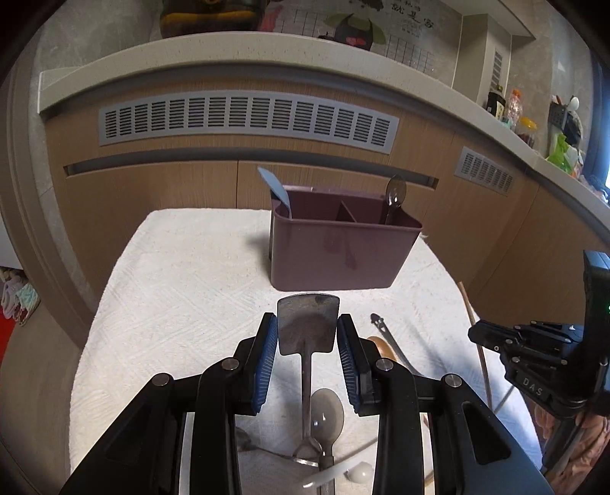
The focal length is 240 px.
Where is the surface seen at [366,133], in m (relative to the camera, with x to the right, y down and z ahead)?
(0.113, -0.232, 0.385)

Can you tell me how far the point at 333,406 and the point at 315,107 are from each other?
425 millimetres

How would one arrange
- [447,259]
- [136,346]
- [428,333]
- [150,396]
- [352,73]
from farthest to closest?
[447,259]
[352,73]
[428,333]
[136,346]
[150,396]

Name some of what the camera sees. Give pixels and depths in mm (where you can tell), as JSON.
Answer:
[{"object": "blue spoon", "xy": [273, 187], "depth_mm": 246}, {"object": "metal spatula", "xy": [308, 305], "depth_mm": 113}, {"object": "dark clear spoon", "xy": [395, 194]}, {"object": "caddy", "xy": [343, 251], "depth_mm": 265}]

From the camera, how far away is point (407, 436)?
4.4 centimetres

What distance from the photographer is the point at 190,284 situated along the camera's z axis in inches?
10.63

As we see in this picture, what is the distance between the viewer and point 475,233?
59.5 cm

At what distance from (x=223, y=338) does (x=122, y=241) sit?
16.77 inches

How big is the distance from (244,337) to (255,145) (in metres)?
0.316

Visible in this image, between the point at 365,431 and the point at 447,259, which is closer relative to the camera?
the point at 365,431

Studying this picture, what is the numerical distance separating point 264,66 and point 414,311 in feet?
1.461

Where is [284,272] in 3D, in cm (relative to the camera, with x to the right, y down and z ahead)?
(-2.4, 1.7, 27.2)

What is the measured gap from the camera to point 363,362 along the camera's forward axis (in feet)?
0.258

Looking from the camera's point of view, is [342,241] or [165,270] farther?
[165,270]

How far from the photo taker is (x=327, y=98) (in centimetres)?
33.6

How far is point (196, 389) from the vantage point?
0.211ft

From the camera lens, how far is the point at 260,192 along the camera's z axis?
1.423 ft

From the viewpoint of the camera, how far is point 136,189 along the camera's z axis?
0.371m
